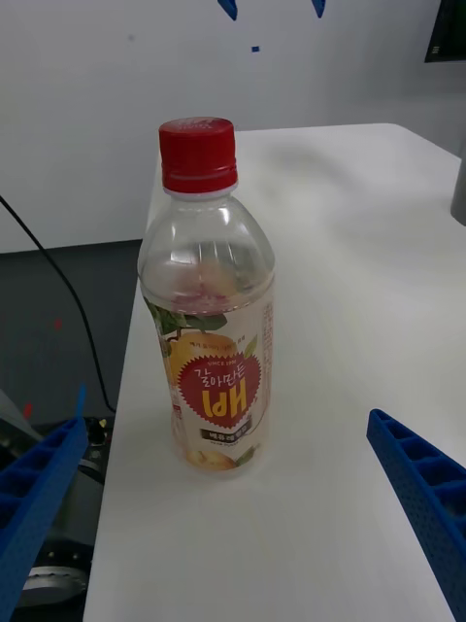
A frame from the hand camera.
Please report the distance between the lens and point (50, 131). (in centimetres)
It's about 166.8 cm away.
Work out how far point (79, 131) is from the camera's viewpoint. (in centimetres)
Estimated at 168.2 cm.
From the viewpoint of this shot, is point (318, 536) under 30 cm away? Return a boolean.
true
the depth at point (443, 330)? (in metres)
Estimated at 0.364 m.
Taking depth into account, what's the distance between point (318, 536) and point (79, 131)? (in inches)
Roughly 74.1 in.
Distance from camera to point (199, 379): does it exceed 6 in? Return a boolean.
true
